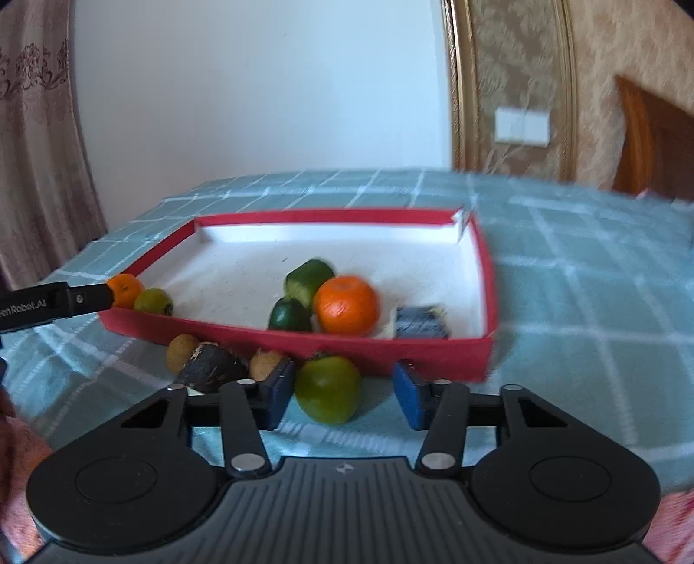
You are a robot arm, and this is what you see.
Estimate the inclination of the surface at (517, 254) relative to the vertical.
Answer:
90 degrees.
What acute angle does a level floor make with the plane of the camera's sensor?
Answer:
59 degrees.
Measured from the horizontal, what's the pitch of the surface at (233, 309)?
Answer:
1 degree.
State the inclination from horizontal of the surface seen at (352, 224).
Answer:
66 degrees.
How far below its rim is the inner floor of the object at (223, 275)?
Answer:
3 centimetres.
